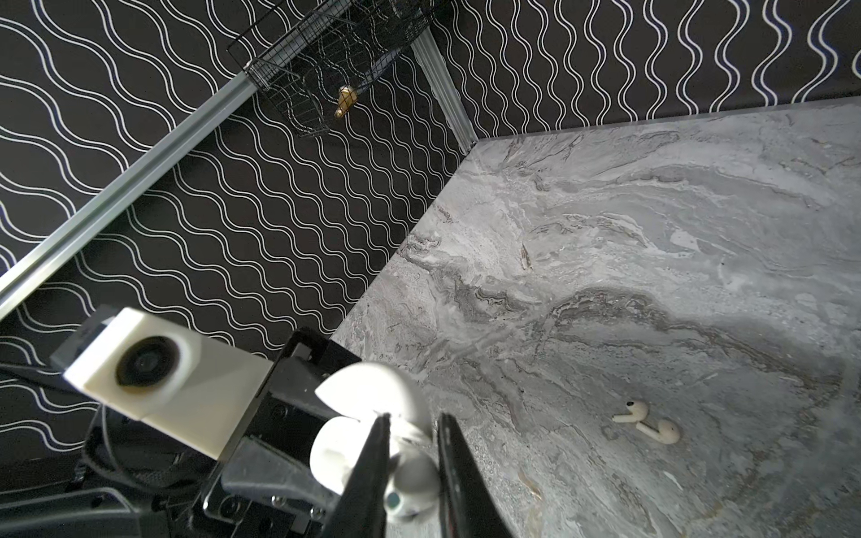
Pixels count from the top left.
The vertical direction in the image that takes the gripper away from the case at pixel (333, 449) is up.
In the image, the sideways direction toward the case at pixel (333, 449) for the gripper is left.
